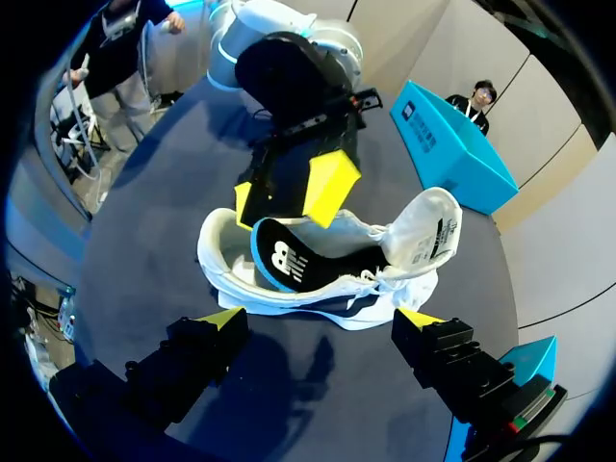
When you look at this picture and think about how far things are from the camera, which would you say is nearer, the spot at pixel (253,312) or the tongue located at (429,231)?
Answer:
tongue located at (429,231)
When you look at this picture and think about how far things are from the camera, which would you say is nearer, the spot at pixel (278,318) or the spot at pixel (479,281)?
Answer:
spot at pixel (278,318)
When you look at this picture and think about how far things are from the camera, which would you say is nearer, the spot at pixel (350,312) or the spot at pixel (368,128)?
Answer:
spot at pixel (350,312)
